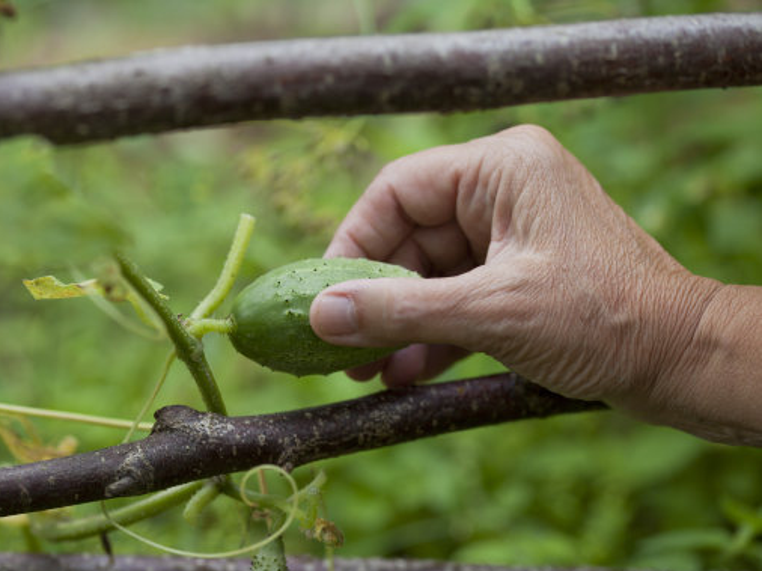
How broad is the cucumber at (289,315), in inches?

1.6 in.

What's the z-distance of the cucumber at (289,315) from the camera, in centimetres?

48.5 cm.

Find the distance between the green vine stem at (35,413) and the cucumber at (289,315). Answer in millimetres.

104 mm.

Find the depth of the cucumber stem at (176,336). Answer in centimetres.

46.5 cm.

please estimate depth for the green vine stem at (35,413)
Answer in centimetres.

51.3 cm.

